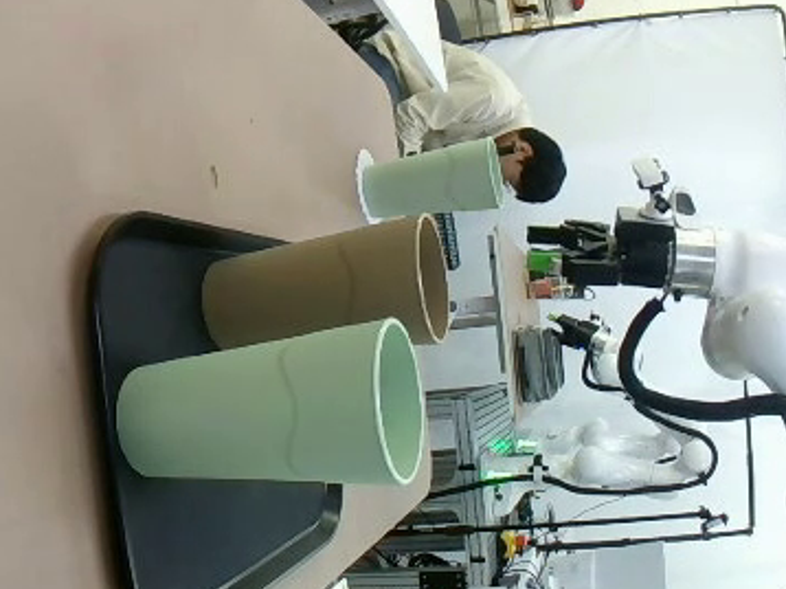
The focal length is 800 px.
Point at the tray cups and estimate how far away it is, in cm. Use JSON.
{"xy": [275, 416], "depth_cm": 39.6}
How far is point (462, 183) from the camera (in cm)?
88.5
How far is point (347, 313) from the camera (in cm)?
49.7
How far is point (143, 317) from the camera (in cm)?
46.9
